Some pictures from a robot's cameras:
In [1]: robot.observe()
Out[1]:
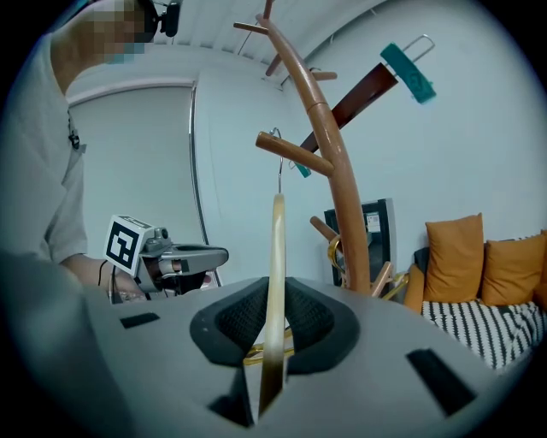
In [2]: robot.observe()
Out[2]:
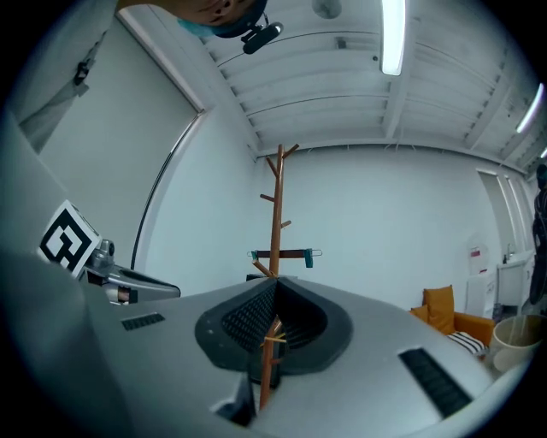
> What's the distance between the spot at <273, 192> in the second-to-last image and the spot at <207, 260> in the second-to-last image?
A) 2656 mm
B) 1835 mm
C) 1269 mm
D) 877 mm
D
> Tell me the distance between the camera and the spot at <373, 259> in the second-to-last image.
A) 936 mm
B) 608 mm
B
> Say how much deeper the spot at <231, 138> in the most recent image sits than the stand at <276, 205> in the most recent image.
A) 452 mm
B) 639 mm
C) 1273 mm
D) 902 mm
D
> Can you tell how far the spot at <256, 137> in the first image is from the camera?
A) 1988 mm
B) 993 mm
B
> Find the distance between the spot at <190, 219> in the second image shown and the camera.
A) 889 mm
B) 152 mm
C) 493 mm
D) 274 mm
A
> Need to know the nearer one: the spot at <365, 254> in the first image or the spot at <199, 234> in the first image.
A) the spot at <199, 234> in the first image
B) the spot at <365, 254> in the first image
B
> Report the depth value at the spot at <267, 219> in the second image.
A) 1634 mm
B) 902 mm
A
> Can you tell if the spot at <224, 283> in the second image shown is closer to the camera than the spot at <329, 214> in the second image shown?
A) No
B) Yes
B
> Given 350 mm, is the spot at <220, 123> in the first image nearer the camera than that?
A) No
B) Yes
A
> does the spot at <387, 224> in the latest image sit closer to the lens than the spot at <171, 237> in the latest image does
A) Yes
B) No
B
